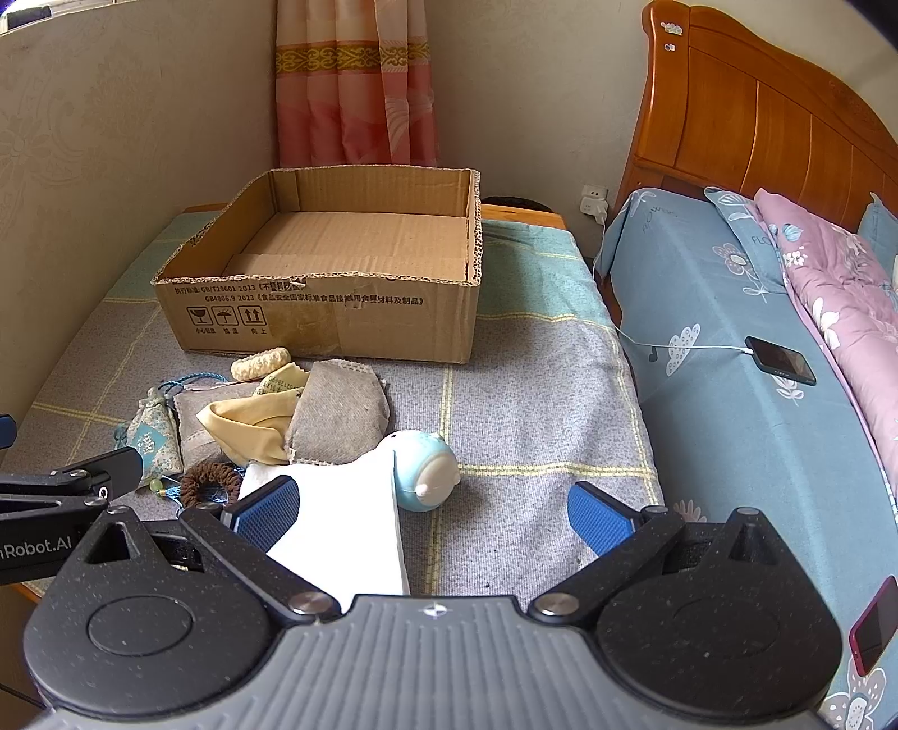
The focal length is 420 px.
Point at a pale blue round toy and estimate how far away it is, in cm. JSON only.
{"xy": [425, 465], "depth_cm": 21.9}
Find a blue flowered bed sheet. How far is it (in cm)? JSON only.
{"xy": [737, 434], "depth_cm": 52.1}
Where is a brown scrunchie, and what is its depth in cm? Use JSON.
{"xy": [201, 480], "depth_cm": 23.1}
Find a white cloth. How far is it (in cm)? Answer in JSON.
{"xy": [329, 556], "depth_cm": 21.1}
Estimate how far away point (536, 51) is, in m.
0.89
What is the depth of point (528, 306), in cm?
37.4
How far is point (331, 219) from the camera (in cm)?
45.4
